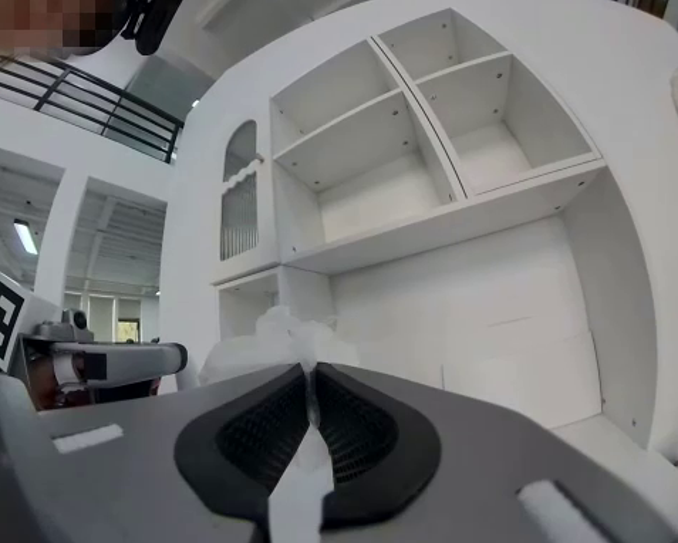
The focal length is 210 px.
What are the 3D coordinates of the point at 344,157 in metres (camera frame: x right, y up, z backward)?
(0.022, 0.344, -0.597)

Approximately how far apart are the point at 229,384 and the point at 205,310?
3.905 feet

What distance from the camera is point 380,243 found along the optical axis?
0.448 m

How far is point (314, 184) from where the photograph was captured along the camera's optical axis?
70.3 cm

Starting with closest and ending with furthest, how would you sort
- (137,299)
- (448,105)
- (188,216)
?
(448,105), (188,216), (137,299)

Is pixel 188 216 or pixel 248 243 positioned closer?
pixel 248 243

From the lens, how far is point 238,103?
1233 mm

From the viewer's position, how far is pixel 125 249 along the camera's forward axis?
8.000 ft

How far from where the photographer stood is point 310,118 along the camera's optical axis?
2.416 feet

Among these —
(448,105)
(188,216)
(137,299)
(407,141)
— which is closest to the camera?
(448,105)

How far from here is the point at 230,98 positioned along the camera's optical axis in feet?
4.327

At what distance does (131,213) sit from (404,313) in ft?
9.421

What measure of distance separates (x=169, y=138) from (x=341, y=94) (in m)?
2.524

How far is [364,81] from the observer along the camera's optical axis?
0.610m

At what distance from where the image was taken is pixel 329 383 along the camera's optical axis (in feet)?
0.327

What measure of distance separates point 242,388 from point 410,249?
50.7 centimetres

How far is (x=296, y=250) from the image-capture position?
559 millimetres

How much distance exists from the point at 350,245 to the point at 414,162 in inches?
15.53

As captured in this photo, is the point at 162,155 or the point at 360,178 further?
the point at 162,155

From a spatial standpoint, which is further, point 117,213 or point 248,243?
point 117,213

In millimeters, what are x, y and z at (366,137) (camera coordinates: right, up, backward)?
(82, 369, -529)

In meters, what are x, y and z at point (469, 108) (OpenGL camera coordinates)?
(0.367, 0.426, -0.447)

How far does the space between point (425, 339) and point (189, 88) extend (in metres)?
4.379
